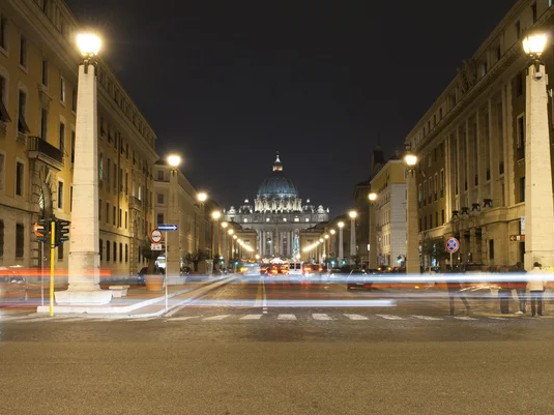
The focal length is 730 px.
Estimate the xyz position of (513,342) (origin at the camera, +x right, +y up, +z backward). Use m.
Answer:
(4.40, -2.51, -13.59)

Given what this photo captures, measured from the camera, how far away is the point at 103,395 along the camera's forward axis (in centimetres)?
827

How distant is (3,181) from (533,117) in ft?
81.7

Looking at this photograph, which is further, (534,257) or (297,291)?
(297,291)

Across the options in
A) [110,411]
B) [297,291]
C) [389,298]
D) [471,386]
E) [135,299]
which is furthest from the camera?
[297,291]

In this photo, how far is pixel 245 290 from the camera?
46067mm

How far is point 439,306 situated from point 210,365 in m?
18.1

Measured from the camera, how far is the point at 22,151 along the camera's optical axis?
38.8 metres

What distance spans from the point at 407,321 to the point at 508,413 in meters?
12.4

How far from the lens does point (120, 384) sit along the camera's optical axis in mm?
8988

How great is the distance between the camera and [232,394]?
329 inches

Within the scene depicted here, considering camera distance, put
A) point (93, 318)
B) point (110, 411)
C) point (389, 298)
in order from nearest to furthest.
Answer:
point (110, 411) < point (93, 318) < point (389, 298)

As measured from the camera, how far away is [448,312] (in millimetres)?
24019

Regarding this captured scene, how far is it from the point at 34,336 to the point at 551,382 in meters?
10.2

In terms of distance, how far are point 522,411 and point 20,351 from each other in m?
8.37

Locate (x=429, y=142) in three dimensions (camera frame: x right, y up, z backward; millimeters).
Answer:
(15440, 6617, -73967)

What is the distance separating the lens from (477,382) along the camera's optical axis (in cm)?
909

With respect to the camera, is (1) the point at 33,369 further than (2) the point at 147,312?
No

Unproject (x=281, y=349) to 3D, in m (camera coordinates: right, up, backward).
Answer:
(0.07, -2.46, -12.67)

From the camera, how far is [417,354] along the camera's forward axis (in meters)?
11.9

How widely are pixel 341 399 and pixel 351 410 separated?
0.54 meters

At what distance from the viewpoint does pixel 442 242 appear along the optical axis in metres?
57.9

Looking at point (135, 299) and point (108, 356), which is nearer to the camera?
point (108, 356)
